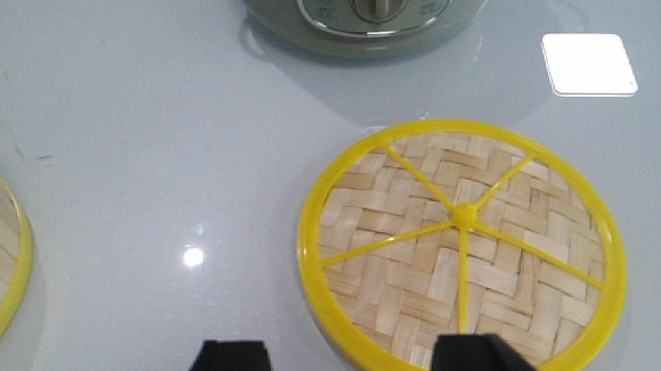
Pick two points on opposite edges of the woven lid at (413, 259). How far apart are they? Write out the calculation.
Actual size ≈ 21.9 cm
Opposite edges: (301, 273), (618, 236)
Apparent size = √((618 - 301)² + (273 - 236)²) = 319 px
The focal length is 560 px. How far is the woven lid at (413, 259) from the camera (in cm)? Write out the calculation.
Depth = focal length · actual size / apparent size = 560 · 21.9 / 319 = 38.4 cm
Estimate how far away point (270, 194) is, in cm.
43.0
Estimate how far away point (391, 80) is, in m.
0.496
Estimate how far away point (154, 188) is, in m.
0.432
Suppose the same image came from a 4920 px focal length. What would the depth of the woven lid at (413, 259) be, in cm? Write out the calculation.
Depth = focal length · actual size / apparent size = 4920 · 21.9 / 319 = 337.8 cm
